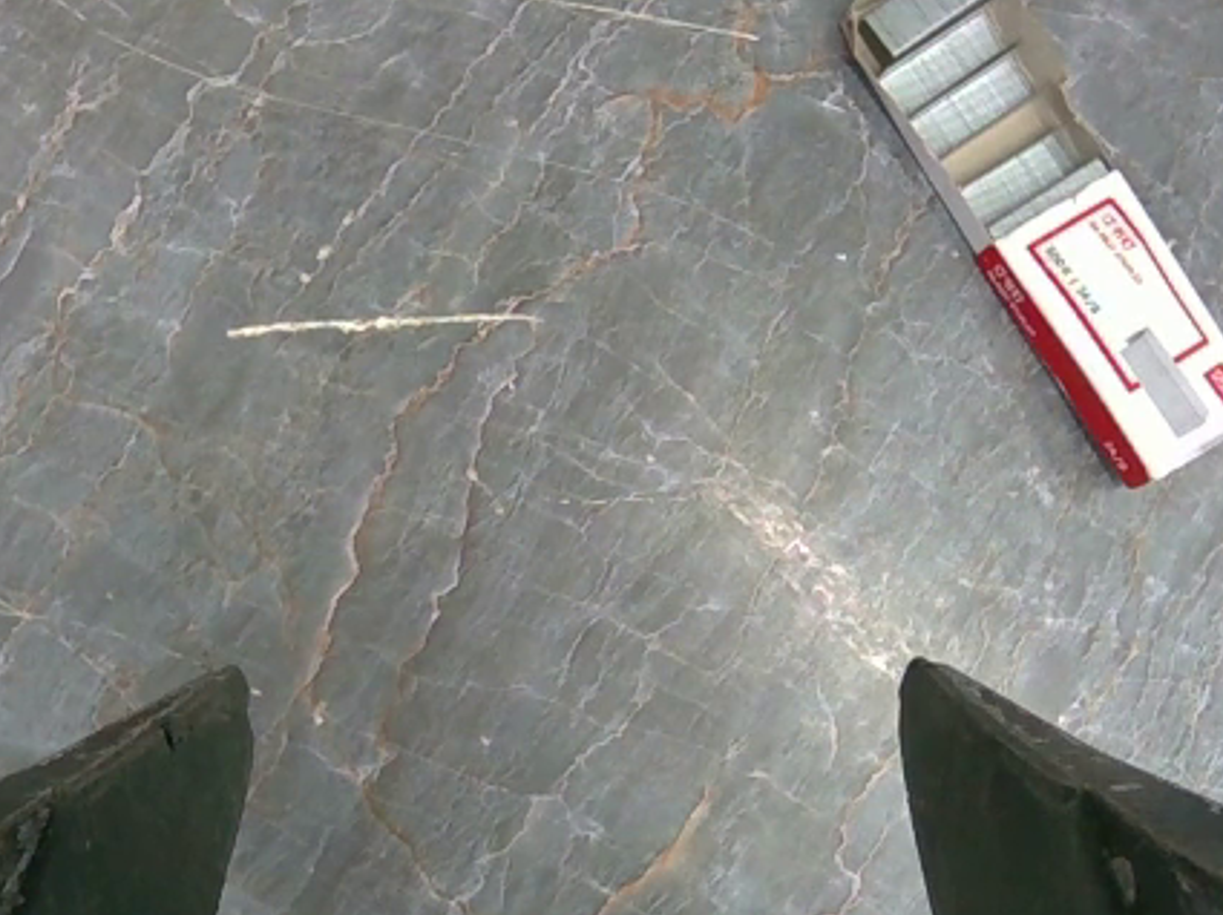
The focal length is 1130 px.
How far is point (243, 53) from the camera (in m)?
0.255
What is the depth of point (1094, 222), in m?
0.270
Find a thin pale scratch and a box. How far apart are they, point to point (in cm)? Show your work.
Thin pale scratch: pixel (387, 320), depth: about 25.6 cm
Box: pixel (968, 76), depth: about 28.0 cm
Gap in the image plane: about 15.6 cm
Depth gap = 28.0 - 25.6 = 2.4 cm
Total distance = sqrt(gap in the image plane^2 + depth gap^2) = sqrt(15.6^2 + 2.4^2) = 15.8 cm
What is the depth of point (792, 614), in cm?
26.6
